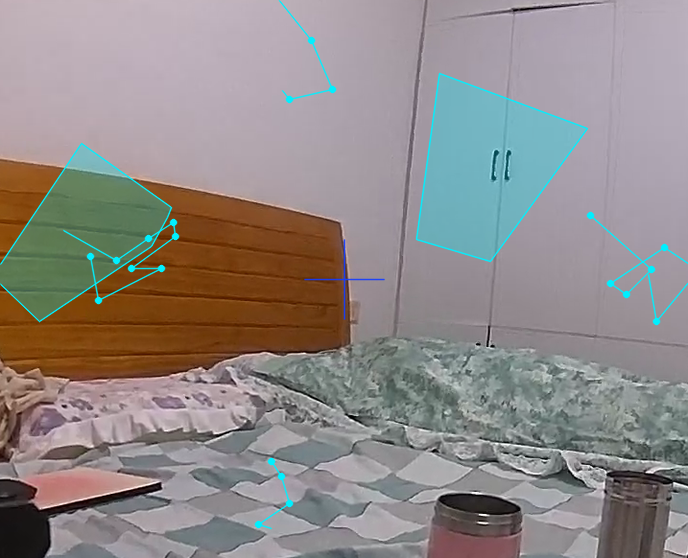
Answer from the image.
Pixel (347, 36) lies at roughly 2.67 meters from the camera.
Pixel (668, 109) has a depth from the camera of 2.36 meters.
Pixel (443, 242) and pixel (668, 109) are 1.04 meters apart.
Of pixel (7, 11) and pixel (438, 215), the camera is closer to pixel (7, 11).
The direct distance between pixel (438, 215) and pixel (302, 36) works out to 0.93 meters.
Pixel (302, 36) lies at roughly 2.49 meters from the camera.
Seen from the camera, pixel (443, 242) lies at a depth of 2.89 meters.
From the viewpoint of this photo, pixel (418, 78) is 3.04 meters away.
